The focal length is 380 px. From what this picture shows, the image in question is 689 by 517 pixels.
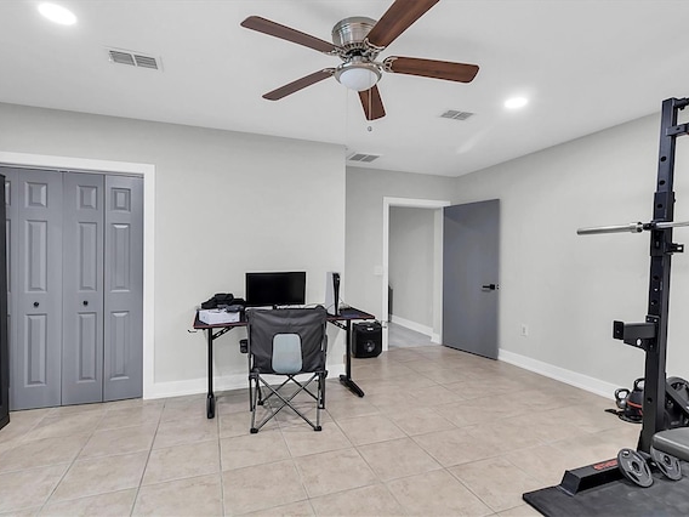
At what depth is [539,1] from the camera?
75.3 inches

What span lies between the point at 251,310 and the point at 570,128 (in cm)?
346

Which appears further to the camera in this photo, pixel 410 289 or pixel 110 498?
pixel 410 289

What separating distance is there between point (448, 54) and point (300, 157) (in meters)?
2.13

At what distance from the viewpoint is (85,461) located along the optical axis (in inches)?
102

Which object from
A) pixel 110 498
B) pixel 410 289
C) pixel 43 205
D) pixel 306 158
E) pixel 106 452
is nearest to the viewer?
pixel 110 498

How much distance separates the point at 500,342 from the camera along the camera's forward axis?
5.08 metres

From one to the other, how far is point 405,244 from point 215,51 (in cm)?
550

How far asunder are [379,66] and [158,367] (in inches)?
131

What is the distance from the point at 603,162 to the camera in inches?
149

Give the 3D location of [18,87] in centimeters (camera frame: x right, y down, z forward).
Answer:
(-250, -131, 300)

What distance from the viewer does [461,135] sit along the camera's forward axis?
400 centimetres

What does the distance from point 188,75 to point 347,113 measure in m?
1.33

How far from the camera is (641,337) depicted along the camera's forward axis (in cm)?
227

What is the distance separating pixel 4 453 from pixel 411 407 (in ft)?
10.1

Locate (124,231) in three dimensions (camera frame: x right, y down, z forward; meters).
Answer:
(-2.07, -0.26, 3.65)

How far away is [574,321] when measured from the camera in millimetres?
4066

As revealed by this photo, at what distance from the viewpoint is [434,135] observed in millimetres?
4024

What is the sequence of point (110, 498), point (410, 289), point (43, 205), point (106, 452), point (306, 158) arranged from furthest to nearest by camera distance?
point (410, 289)
point (306, 158)
point (43, 205)
point (106, 452)
point (110, 498)

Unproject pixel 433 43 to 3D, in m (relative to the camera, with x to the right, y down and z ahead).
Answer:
(0.53, -1.29, 2.29)

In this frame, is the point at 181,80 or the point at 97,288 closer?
the point at 181,80

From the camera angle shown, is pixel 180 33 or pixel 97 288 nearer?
pixel 180 33

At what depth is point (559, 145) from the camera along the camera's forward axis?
4.24m
